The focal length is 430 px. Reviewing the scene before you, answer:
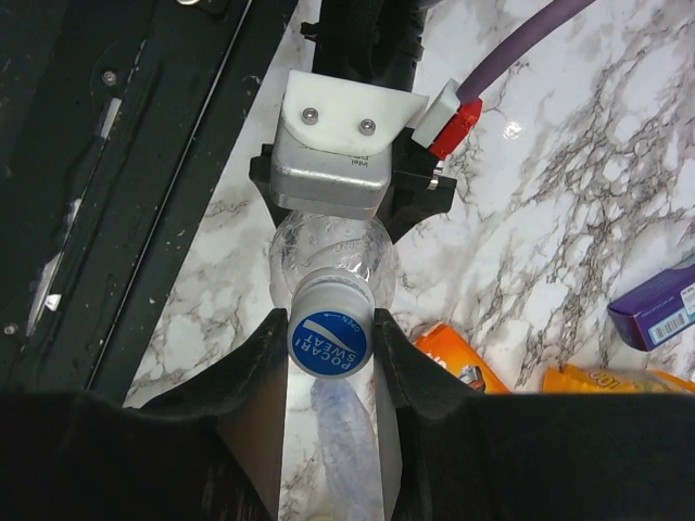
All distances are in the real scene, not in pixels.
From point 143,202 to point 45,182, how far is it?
3.19 inches

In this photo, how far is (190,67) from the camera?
1.218 ft

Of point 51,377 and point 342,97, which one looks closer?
point 342,97

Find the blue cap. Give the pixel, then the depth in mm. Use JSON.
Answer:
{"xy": [331, 342], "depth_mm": 136}

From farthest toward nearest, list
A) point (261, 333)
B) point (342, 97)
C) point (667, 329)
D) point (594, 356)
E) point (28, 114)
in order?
1. point (594, 356)
2. point (667, 329)
3. point (28, 114)
4. point (342, 97)
5. point (261, 333)

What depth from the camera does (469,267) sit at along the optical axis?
442 mm

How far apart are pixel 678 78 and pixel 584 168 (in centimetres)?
13.7

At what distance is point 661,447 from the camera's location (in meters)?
0.03

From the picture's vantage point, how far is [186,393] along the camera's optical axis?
79 millimetres

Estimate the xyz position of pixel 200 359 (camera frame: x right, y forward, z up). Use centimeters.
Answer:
(-14.7, 41.5, -9.5)

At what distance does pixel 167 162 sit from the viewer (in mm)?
384

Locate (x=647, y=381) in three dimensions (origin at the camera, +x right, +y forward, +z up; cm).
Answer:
(31.5, 44.6, -12.6)

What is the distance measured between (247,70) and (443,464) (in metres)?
0.40

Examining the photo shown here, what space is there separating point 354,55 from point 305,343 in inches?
5.73

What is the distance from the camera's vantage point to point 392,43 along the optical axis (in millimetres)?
208

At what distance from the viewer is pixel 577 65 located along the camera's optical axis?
42.4cm

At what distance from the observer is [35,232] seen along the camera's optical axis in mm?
371

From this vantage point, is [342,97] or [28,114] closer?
[342,97]
